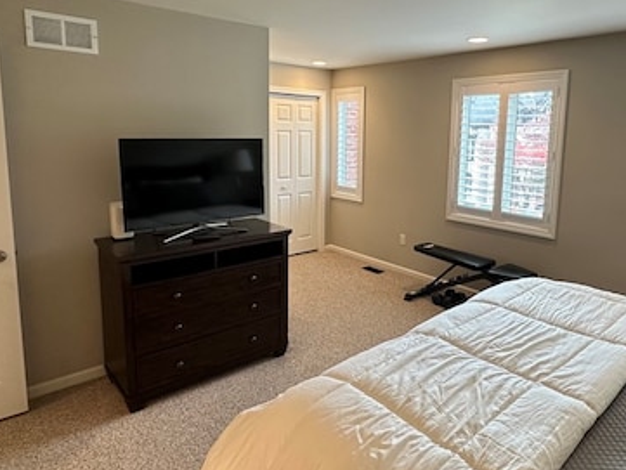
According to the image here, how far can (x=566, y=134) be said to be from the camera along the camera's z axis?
130 inches

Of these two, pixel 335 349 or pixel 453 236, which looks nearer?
pixel 335 349

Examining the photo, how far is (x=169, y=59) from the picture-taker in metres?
2.85

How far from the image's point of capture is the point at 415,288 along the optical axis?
441 cm

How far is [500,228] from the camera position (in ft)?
12.8

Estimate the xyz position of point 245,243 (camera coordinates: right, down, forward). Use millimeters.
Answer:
(-408, 34, 2784)

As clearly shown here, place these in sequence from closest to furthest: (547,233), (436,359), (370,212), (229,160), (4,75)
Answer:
1. (436,359)
2. (4,75)
3. (229,160)
4. (547,233)
5. (370,212)

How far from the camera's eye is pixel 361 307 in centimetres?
395

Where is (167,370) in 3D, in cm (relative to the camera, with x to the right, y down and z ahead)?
(-82, 76, 265)

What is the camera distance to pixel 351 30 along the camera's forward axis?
3160 mm

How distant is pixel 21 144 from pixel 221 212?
1.16 m

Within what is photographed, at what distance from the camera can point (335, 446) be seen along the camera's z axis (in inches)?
49.3

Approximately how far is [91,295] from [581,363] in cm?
272

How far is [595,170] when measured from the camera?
3.18 m

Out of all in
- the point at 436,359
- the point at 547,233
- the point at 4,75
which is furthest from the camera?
the point at 547,233

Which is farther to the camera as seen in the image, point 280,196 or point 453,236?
point 280,196

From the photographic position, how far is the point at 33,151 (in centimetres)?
252

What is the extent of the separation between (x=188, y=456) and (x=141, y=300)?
818mm

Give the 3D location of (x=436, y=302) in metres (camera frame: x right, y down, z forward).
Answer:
(1.19, 0.61, 4.01)

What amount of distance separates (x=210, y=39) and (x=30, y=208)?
1568 millimetres

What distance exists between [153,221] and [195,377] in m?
0.98

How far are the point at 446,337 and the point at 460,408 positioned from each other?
0.48 m

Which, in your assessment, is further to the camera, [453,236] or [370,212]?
[370,212]
